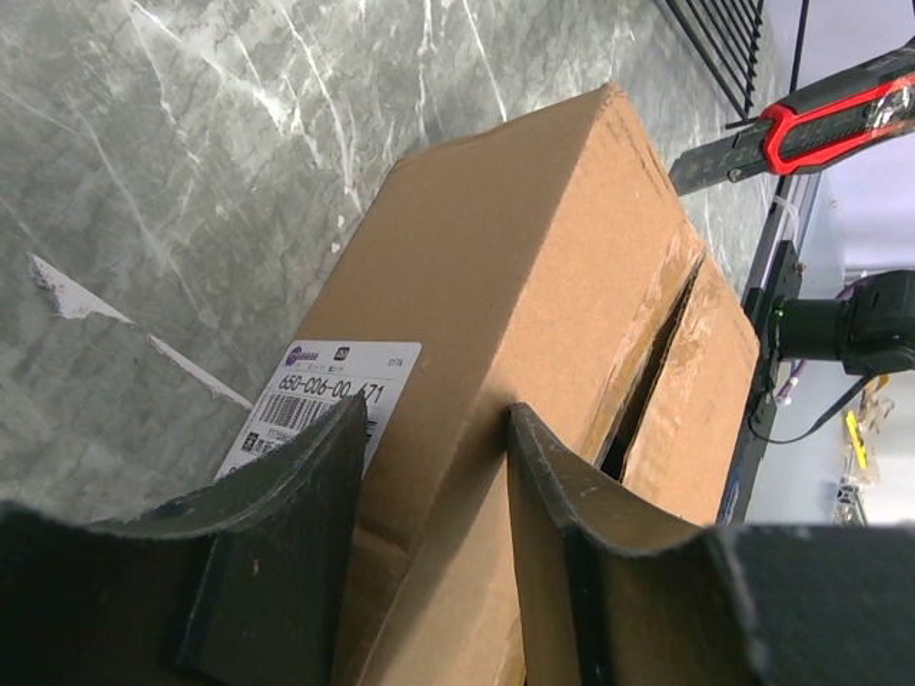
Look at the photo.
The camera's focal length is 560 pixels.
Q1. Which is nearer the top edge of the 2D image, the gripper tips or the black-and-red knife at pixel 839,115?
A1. the black-and-red knife at pixel 839,115

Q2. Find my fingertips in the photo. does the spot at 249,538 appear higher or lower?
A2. lower

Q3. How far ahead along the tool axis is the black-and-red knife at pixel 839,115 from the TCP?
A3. about 11.8 centimeters

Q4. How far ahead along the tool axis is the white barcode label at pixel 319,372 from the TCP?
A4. about 3.0 centimeters

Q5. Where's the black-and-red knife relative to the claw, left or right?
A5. right

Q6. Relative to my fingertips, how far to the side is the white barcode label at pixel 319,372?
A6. 4.0 centimeters to the left

